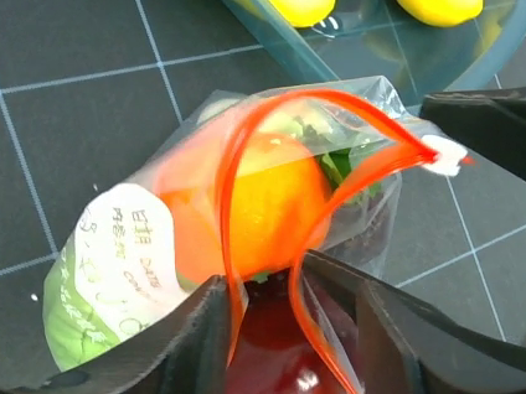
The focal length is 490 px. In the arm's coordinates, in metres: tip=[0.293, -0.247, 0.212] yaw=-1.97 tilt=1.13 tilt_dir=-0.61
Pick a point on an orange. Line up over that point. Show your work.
Orange: at (283, 190)
Going straight down, the gripper lands at: (180, 314)
Offset right in the picture ≈ 0.009 m
Offset up in the picture ≈ 0.042 m
Picture right, in the arm's axes = (cos(yaw), sin(yaw)) = (cos(-1.97), sin(-1.97)) = (-0.389, -0.921)
Picture up, in the arm's axes = (-sin(yaw), cos(yaw)) = (0.921, -0.389)
Move = offset right · picture right + offset up · picture up = 0.009 · (-0.389, -0.921) + 0.042 · (0.921, -0.389) = (0.035, -0.025) m
Target = tip + move = (0.293, -0.247) + (0.035, -0.025) = (0.328, -0.272) m
Length of the move = √(0.035² + (-0.025)²) = 0.043 m
Lined up to begin with (within 0.02 m)? 0.043 ≥ 0.02, so no
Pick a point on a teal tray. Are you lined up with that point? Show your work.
Teal tray: at (369, 36)
Going straight down, the gripper lands at: (180, 314)
Offset right in the picture ≈ 0.147 m
Offset up in the picture ≈ 0.240 m
Picture right, in the arm's axes = (cos(yaw), sin(yaw)) = (cos(-1.97), sin(-1.97)) = (-0.389, -0.921)
Picture up, in the arm's axes = (-sin(yaw), cos(yaw)) = (0.921, -0.389)
Move = offset right · picture right + offset up · picture up = 0.147 · (-0.389, -0.921) + 0.240 · (0.921, -0.389) = (0.164, -0.229) m
Target = tip + move = (0.293, -0.247) + (0.164, -0.229) = (0.457, -0.476) m
Length of the move = √(0.164² + (-0.229)²) = 0.282 m
Lined up (within 0.02 m)? 0.282 ≥ 0.02, so no
